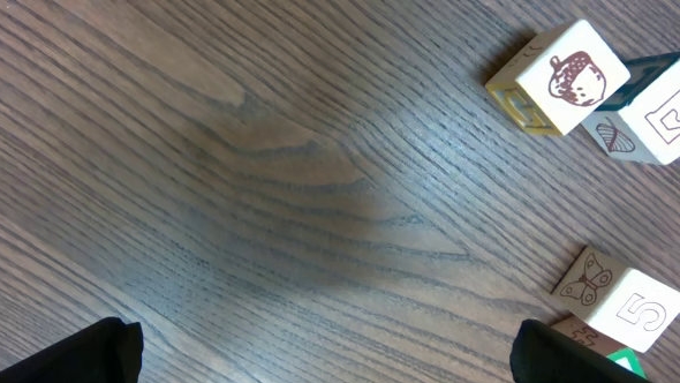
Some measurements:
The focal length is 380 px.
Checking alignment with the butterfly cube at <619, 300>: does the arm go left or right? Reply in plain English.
In this image, the butterfly cube at <619, 300> sits on the gripper's right.
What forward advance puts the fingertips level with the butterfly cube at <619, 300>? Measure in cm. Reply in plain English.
The butterfly cube at <619, 300> lies ahead of the gripper tips, along the gripper axis, by 5.5 centimetres.
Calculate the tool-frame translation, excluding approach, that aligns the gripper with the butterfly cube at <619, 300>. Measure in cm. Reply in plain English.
In the end effector's frame, pointing the fingers straight at the butterfly cube at <619, 300> calls for a shift of 13.2 centimetres to the right and 3.3 centimetres down.
